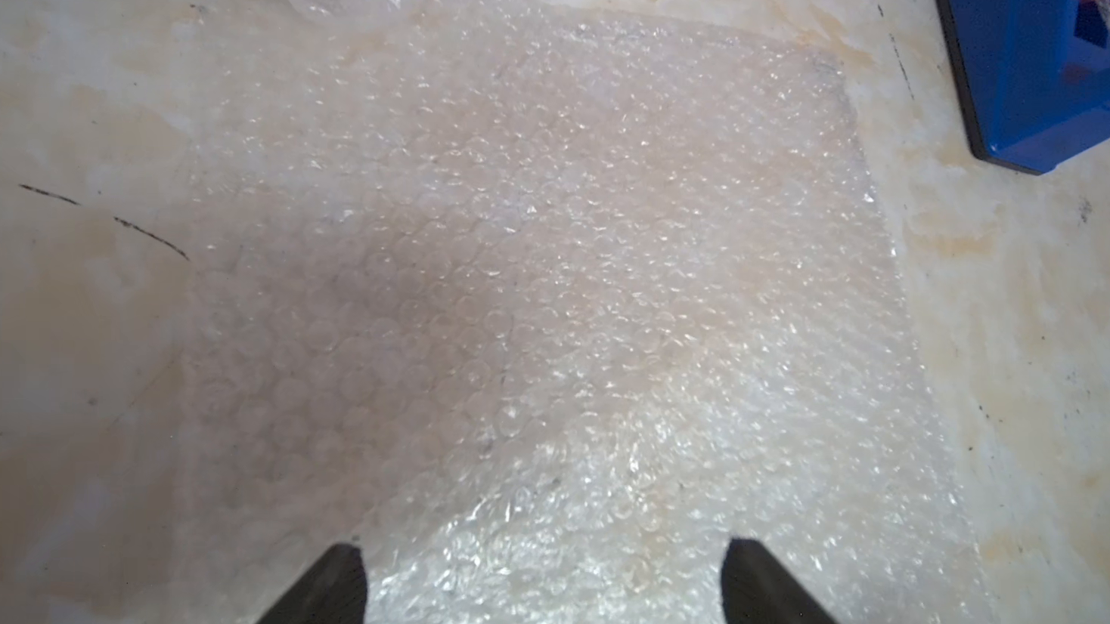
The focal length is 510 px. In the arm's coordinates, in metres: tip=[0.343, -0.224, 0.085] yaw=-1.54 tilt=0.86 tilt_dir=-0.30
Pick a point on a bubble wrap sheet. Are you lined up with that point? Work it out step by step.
Bubble wrap sheet: pixel (552, 350)
Where the gripper would land, going straight down: (463, 528)
Offset right in the image ≈ 0.029 m
Offset up in the image ≈ 0.054 m
Image right, in the arm's axes = (cos(yaw), sin(yaw)) = (cos(-1.54), sin(-1.54)) = (0.031, -1.000)
Image up, in the arm's axes = (-sin(yaw), cos(yaw)) = (1.000, 0.031)
Move = offset right × image right + offset up × image up = 0.029 × (0.031, -1.000) + 0.054 × (1.000, 0.031) = (0.055, -0.027) m
New position = tip + move = (0.343, -0.224) + (0.055, -0.027) = (0.398, -0.251) m
Length of the move = √(0.055² + (-0.027)²) = 0.061 m
Lined up (within 0.02 m)? 0.061 ≥ 0.02, so no
